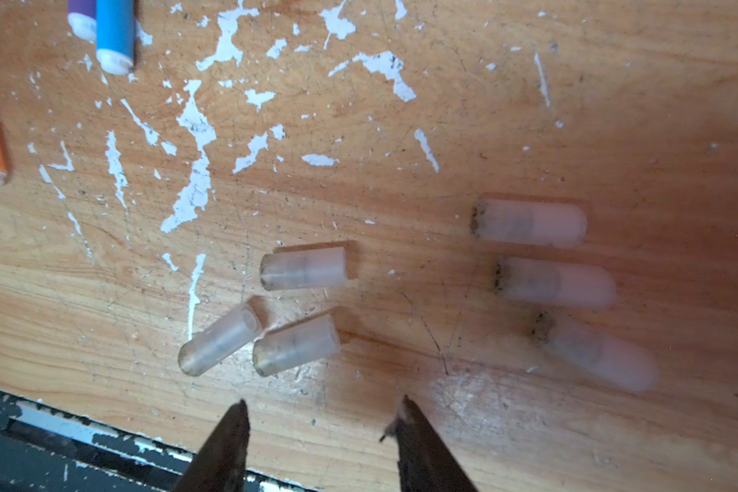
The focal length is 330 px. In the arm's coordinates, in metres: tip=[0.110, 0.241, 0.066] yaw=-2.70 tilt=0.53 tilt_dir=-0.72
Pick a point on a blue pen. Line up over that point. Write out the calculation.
Blue pen: at (107, 28)
Where the gripper would land: (347, 355)
Error right in the image ≈ -0.110 m
Error up in the image ≈ 0.141 m
Image right, in the arm's axes = (cos(yaw), sin(yaw)) = (cos(-2.70), sin(-2.70)) = (-0.904, -0.427)
Image up, in the arm's axes = (-sin(yaw), cos(yaw)) = (0.427, -0.904)
Move = error right × image right + error up × image up = -0.110 × (-0.904, -0.427) + 0.141 × (0.427, -0.904) = (0.160, -0.080) m
Goal = tip + move = (0.110, 0.241) + (0.160, -0.080) = (0.270, 0.161) m
Distance to move = √(0.160² + (-0.080)²) = 0.179 m
Lined up to begin with (within 0.02 m)? 0.179 ≥ 0.02, so no
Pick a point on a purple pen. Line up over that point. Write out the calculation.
Purple pen: at (81, 0)
Where the gripper would land: (347, 355)
Error right in the image ≈ -0.125 m
Error up in the image ≈ 0.155 m
Image right, in the arm's axes = (cos(yaw), sin(yaw)) = (cos(-2.70), sin(-2.70)) = (-0.904, -0.427)
Image up, in the arm's axes = (-sin(yaw), cos(yaw)) = (0.427, -0.904)
Move = error right × image right + error up × image up = -0.125 × (-0.904, -0.427) + 0.155 × (0.427, -0.904) = (0.179, -0.087) m
Goal = tip + move = (0.110, 0.241) + (0.179, -0.087) = (0.289, 0.154) m
Distance to move = √(0.179² + (-0.087)²) = 0.199 m
Lined up to begin with (within 0.02 m)? 0.199 ≥ 0.02, so no
